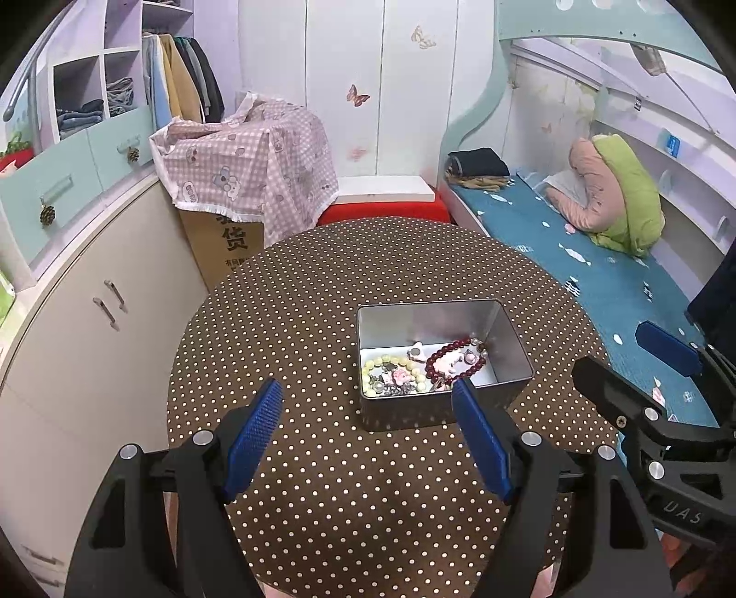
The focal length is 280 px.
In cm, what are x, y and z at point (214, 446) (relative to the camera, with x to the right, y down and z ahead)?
(-4.6, 4.1, 6.9)

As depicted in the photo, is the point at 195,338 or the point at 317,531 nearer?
the point at 317,531

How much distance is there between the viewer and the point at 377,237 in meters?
0.472

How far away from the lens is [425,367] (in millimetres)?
287

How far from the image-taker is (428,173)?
1602mm

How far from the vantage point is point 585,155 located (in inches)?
39.96

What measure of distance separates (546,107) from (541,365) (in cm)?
189.4

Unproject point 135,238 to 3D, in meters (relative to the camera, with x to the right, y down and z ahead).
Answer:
(-0.743, -0.223, 0.657)

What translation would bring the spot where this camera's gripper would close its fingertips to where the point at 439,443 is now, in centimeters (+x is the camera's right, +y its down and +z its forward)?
(6.4, 8.8, 10.2)

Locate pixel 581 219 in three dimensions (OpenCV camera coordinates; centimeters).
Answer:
(107.4, -45.1, 109.4)

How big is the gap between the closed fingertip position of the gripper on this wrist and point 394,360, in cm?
16.2

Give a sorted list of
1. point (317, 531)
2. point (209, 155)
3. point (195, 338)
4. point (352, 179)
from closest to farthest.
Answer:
point (317, 531), point (195, 338), point (209, 155), point (352, 179)

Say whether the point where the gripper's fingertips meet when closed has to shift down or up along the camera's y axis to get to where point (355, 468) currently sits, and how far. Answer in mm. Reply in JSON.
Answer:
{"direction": "down", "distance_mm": 103}

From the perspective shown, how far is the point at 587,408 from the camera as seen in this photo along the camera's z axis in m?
0.240

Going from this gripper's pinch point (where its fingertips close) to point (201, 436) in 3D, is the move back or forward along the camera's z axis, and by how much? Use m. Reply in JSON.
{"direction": "back", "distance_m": 0.060}

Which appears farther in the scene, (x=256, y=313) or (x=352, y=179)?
(x=352, y=179)

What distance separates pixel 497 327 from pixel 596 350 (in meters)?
0.185

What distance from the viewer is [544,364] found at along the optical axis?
287mm

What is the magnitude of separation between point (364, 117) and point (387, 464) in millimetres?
1641

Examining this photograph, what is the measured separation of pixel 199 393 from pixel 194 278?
100.4 cm

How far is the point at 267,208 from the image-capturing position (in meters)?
0.848

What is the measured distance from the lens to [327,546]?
16.7cm

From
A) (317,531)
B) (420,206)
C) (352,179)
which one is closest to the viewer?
(317,531)

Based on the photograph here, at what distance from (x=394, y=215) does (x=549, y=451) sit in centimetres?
145.2

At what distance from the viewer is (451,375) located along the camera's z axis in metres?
0.277

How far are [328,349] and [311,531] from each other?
0.626 feet

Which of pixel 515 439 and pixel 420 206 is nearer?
pixel 515 439
